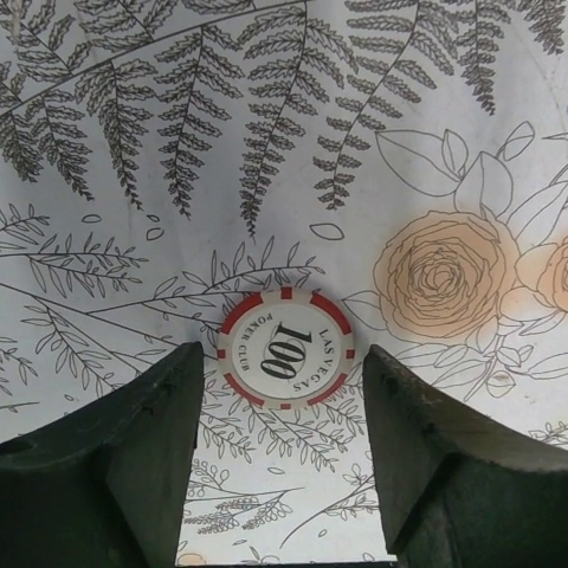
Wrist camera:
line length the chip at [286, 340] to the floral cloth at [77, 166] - 74 mm.
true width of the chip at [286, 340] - 40 mm.
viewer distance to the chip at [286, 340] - 150 mm.
